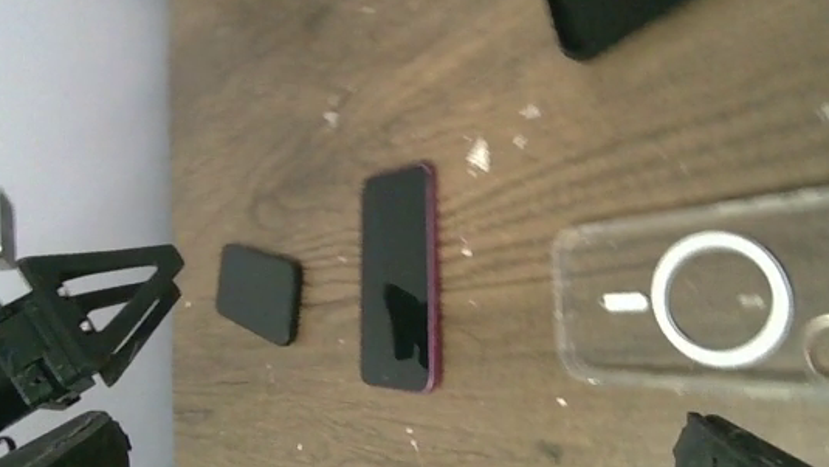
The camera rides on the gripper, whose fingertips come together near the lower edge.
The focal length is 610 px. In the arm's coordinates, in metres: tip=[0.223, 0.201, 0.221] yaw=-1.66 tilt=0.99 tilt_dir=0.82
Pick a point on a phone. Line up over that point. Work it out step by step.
Phone: pixel (400, 300)
Where the gripper would land: (823, 363)
Error right in the image ≈ -0.234 m
Error up in the image ≈ 0.022 m
Image right, in the arm's axes = (cos(yaw), sin(yaw)) = (cos(-1.66), sin(-1.66)) = (-0.089, -0.996)
Image up, in the arm's axes = (-sin(yaw), cos(yaw)) = (0.996, -0.089)
Move = error right × image right + error up × image up = -0.234 × (-0.089, -0.996) + 0.022 × (0.996, -0.089) = (0.043, 0.231) m
New position = tip + move = (0.223, 0.201) + (0.043, 0.231) = (0.266, 0.432) m
Distance to move = √(0.043² + 0.231²) = 0.235 m
Already lined up (within 0.02 m)? 0.235 ≥ 0.02, so no
